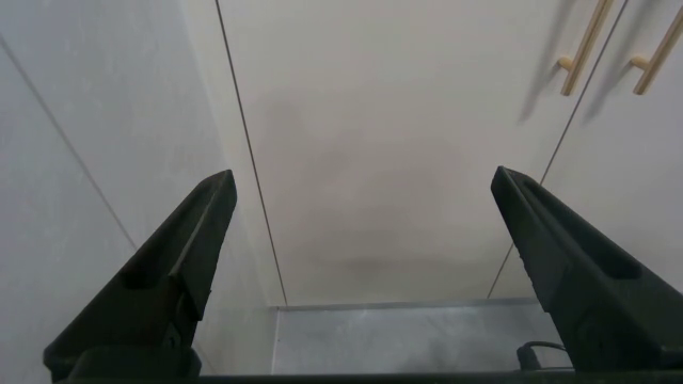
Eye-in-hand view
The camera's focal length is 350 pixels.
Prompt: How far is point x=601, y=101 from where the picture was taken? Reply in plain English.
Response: I'd estimate 39.5 centimetres.

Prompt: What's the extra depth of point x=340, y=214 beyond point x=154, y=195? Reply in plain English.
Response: Point x=340, y=214 sits 25.3 centimetres further back.

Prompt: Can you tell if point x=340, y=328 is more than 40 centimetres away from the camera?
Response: yes

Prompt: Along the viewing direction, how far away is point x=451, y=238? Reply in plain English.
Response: Approximately 56.5 centimetres.

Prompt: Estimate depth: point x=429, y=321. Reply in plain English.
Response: Roughly 77.5 centimetres from the viewpoint.

